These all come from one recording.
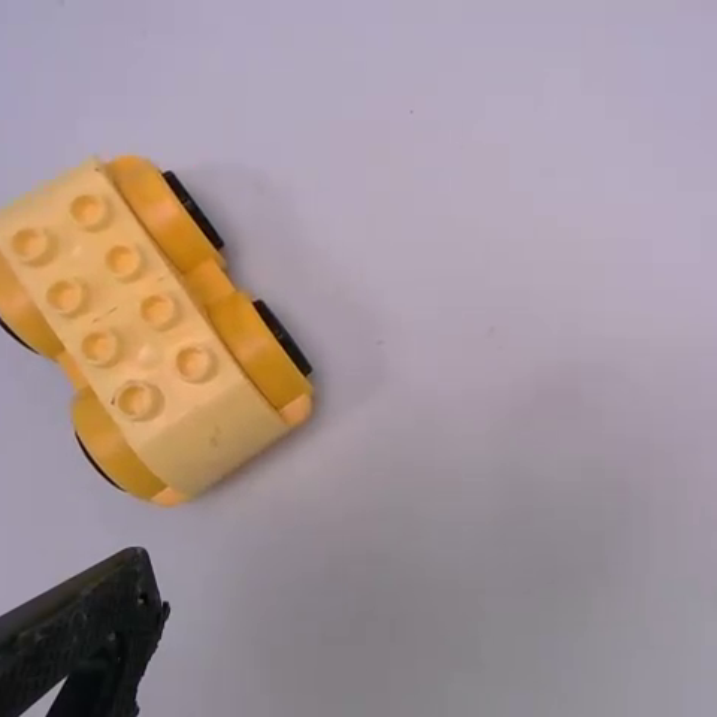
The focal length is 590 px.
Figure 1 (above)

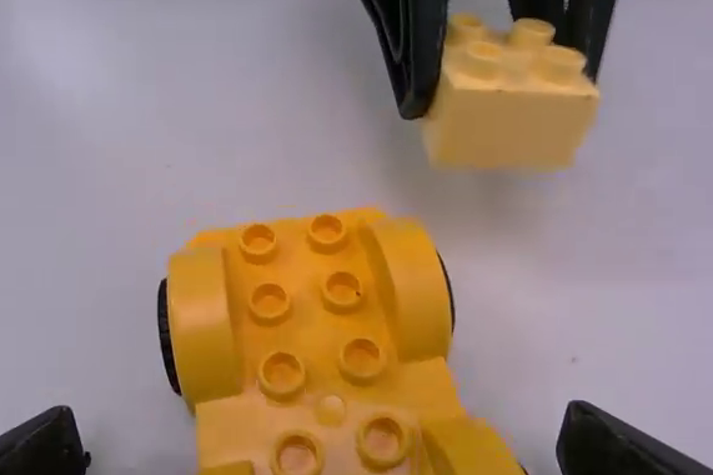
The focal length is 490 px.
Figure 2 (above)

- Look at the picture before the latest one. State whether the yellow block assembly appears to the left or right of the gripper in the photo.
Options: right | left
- left
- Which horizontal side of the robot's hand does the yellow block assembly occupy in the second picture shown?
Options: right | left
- right
